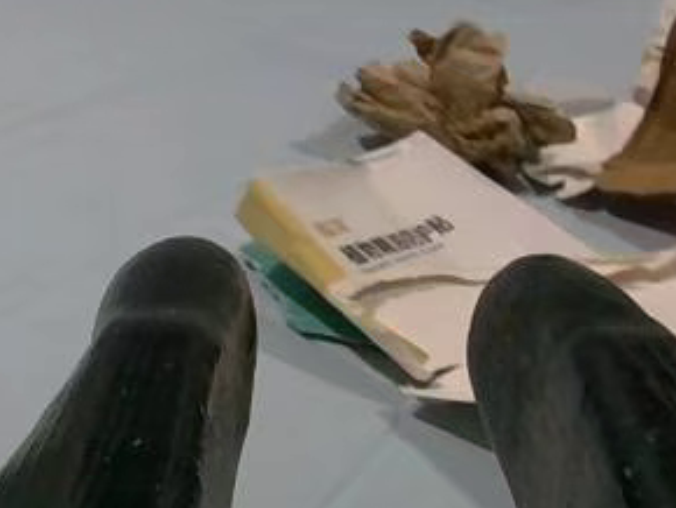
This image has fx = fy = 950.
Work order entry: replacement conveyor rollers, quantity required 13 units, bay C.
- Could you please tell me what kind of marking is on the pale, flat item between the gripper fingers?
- It has a dark, barcode-like row of vertical marks printed on it.
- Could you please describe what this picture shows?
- Two dark gripper fingers point towards torn, pale packaging and a crumpled brown piece on a light, bluish-grey surface.
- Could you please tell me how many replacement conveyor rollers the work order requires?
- The work order requires 13 units.
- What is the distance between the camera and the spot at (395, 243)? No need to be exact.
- In camera coordinates, the spot at (395, 243) has a depth of 29 cm.
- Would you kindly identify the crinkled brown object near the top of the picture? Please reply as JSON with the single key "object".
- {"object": "crumpled brown paper"}
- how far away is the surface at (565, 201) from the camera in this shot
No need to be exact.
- The surface at (565, 201) is at a depth of 37 cm.
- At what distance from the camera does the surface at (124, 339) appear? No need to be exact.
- From where the picture was taken, the surface at (124, 339) is about 8 cm away.
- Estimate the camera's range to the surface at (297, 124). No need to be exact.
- Seen from the camera, the surface at (297, 124) lies at a depth of 42 cm.
